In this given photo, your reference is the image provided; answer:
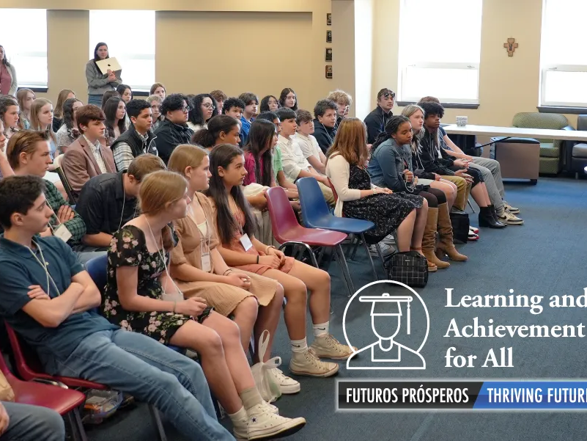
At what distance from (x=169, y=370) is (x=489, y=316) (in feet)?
8.21

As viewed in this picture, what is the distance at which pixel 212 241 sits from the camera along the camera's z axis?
3.85 meters

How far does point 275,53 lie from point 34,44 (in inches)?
161

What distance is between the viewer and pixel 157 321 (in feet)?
10.2

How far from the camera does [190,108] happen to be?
7.28m

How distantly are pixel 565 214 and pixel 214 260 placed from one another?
539 centimetres

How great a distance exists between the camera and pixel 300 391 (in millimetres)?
3687

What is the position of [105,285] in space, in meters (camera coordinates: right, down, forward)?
(-0.73, 0.25, 3.22)

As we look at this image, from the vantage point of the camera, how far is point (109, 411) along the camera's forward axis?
3.32 meters

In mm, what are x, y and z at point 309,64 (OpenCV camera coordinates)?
(238, -2307, 12194)

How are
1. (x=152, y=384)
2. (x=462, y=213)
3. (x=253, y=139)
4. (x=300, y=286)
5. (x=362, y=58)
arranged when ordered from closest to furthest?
(x=152, y=384), (x=300, y=286), (x=253, y=139), (x=462, y=213), (x=362, y=58)

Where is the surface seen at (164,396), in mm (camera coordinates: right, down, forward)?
(-425, 580, 2723)

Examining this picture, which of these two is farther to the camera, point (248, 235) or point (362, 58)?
point (362, 58)

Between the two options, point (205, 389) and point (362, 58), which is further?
point (362, 58)

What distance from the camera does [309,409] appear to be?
11.5 feet

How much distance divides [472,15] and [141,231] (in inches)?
384

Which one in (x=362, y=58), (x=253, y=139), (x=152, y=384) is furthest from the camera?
(x=362, y=58)

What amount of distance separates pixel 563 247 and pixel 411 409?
358 cm

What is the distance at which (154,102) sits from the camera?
302 inches

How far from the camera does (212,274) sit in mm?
3623

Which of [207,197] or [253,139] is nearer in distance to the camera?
[207,197]

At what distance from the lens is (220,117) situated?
512 cm

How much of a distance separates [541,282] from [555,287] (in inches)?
5.7
